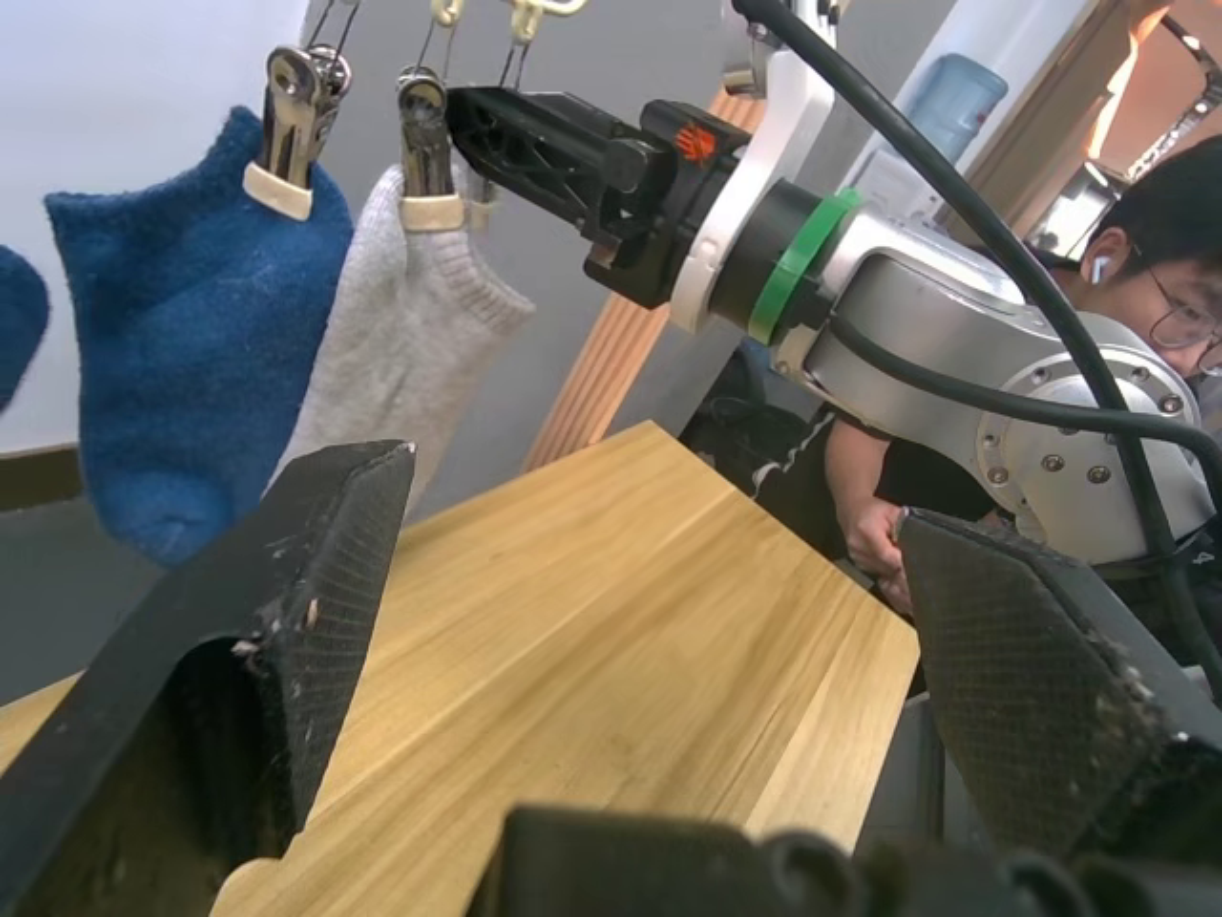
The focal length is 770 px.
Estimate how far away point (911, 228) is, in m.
0.216
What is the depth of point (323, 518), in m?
0.073
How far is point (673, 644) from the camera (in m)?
0.468
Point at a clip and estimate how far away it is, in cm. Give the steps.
Pixel: (430, 209)
Edge pixels: (429, 69), (432, 231)
Apparent size = √((432 − 429)² + (231 − 69)²) = 162 px
Physical size ≈ 4.4 cm
Depth = focal length × physical size ÷ apparent size = 770 × 4.4 ÷ 162 = 20.9 cm
